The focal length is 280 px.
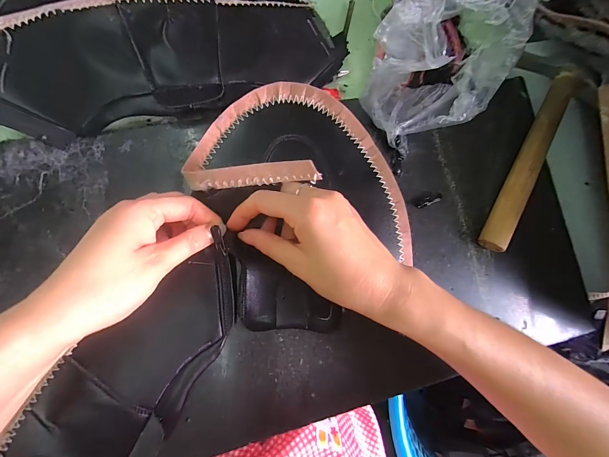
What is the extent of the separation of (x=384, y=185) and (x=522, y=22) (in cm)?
18.6

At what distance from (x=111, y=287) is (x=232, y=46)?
0.232 metres

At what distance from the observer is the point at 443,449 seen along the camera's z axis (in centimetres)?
51.0

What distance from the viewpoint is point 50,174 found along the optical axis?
0.244 metres

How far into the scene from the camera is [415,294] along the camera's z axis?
191mm

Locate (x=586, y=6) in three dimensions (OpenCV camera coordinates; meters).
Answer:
(0.327, -0.256, 0.331)

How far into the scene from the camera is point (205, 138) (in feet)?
0.840

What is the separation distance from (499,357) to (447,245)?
0.425 ft

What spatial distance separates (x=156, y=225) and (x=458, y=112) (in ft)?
0.897

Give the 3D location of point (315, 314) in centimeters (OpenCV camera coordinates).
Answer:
(1.0, 7.8, 25.6)

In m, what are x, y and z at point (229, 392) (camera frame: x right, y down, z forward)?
(-0.066, 0.144, 0.248)

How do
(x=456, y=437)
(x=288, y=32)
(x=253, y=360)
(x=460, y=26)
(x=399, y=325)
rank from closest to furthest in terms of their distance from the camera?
(x=399, y=325) → (x=253, y=360) → (x=288, y=32) → (x=460, y=26) → (x=456, y=437)

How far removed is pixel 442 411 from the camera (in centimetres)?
51.7

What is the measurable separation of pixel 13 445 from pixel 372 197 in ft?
1.120

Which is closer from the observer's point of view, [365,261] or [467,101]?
[365,261]

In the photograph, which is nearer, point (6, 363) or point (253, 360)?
point (6, 363)

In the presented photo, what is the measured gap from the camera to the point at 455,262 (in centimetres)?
29.4

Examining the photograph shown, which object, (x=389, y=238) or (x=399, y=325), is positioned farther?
(x=389, y=238)

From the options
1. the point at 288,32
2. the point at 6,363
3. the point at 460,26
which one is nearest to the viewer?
the point at 6,363

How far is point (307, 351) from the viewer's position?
26.2 centimetres

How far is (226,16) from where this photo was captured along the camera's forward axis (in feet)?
0.863

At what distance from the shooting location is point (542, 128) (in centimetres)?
30.5

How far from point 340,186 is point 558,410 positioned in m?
0.227
